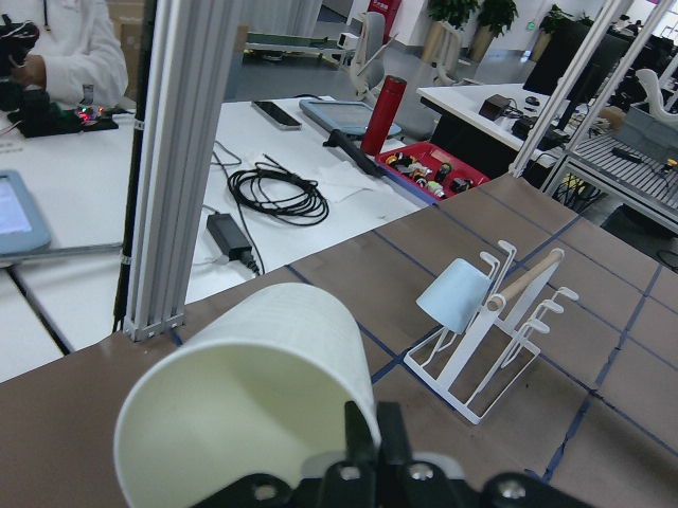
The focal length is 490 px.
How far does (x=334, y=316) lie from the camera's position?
0.19m

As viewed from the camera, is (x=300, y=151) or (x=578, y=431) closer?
(x=578, y=431)

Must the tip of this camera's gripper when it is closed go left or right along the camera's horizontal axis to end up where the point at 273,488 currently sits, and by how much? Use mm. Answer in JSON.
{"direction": "left", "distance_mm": 27}

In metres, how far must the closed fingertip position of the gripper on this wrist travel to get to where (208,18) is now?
0.36

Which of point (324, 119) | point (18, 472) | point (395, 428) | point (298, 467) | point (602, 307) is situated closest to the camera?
point (395, 428)

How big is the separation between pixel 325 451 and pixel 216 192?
36.04 inches

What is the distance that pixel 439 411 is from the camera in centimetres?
65.2

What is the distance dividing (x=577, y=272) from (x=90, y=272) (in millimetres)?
978

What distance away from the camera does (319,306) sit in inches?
7.42

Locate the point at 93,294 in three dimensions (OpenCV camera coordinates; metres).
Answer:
(-0.364, 0.057, 0.721)

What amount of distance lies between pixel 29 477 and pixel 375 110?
3.875ft

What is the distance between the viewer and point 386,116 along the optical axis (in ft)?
4.50

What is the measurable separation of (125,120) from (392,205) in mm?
669

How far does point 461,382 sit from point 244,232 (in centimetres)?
49.8

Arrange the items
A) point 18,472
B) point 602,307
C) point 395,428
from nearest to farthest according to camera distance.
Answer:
point 395,428, point 18,472, point 602,307

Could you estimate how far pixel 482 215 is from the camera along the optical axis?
3.886 feet

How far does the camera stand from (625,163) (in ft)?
6.56

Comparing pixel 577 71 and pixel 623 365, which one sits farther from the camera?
pixel 577 71

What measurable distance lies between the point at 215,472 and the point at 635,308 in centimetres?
110.7

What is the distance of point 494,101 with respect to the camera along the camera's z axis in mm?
2179

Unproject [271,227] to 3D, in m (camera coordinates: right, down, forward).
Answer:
(-0.143, -0.059, 1.002)

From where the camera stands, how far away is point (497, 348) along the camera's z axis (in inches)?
31.28

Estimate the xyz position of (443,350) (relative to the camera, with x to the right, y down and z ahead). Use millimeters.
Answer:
(154, 143, 743)

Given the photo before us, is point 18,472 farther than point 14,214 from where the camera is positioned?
No

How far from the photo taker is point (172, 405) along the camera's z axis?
6.82 inches

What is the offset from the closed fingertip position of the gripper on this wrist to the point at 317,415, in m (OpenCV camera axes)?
(-0.022, 0.007, 0.039)

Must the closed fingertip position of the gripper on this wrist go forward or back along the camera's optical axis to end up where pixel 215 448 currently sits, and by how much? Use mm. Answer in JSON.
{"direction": "forward", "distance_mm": 21}
